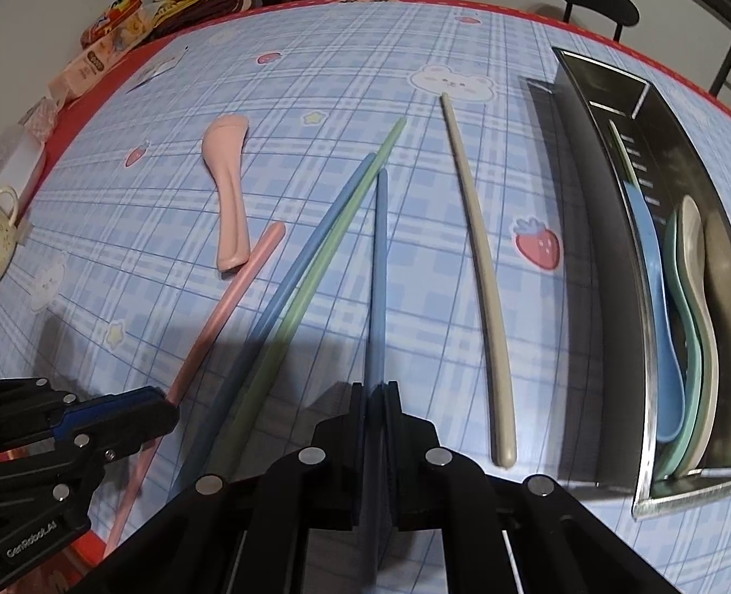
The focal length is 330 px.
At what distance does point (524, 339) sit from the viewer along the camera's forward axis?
132mm

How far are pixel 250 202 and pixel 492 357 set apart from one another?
153mm

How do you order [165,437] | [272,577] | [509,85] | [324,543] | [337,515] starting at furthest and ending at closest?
[509,85] → [165,437] → [324,543] → [337,515] → [272,577]

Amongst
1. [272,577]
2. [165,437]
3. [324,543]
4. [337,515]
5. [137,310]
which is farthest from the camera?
[137,310]

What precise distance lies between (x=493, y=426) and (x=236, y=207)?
16.9 cm

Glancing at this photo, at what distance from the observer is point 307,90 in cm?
22.5

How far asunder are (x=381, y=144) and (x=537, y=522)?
19.8cm

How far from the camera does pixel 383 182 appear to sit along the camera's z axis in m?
0.174

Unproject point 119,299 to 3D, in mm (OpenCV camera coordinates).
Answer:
(-156, 0, 169)

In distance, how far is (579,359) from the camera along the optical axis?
0.410 feet

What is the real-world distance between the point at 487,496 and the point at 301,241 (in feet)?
0.461

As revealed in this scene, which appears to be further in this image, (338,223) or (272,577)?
(338,223)

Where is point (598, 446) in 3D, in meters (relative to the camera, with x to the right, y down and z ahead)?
(0.102, 0.065, 0.108)

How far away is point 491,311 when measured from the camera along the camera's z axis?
0.446ft

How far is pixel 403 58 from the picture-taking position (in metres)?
0.233

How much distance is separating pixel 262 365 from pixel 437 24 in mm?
374

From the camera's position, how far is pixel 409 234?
0.160 metres

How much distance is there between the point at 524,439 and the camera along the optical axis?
4.57 inches

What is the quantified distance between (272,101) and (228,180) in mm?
97

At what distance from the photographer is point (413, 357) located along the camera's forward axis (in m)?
0.136

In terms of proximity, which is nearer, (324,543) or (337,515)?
(337,515)

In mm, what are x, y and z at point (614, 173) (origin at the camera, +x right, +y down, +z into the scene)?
(115, -58, 114)

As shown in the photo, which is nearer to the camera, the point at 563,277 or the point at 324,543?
the point at 324,543
